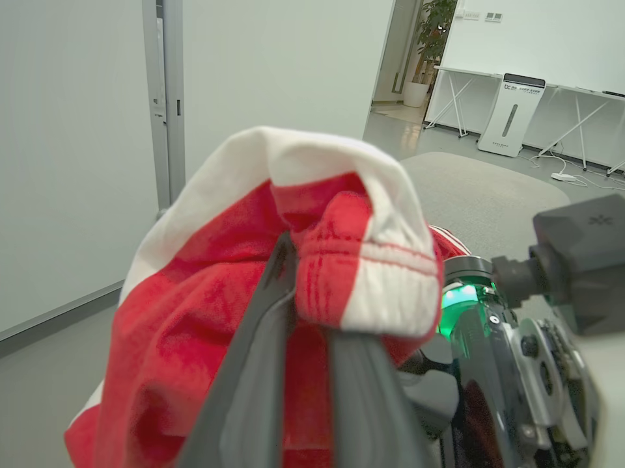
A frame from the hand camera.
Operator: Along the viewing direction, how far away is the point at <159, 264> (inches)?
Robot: 4.6 inches
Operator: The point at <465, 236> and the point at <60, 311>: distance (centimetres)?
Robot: 85.0 centimetres
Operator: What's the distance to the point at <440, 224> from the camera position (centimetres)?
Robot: 63.5 centimetres
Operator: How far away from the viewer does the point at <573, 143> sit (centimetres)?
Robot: 288.8 centimetres
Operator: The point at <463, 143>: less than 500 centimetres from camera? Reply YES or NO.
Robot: YES
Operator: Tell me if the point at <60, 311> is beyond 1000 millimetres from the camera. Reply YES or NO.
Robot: NO
